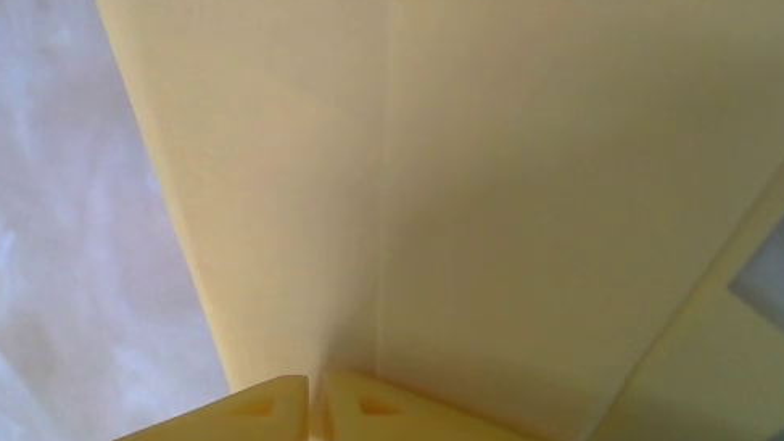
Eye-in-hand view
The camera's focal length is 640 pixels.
Prompt: In this image, is the sheet near (x=525, y=95) less than 4.7in from the tips of the fingers? Answer in JSON.
Response: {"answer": true}

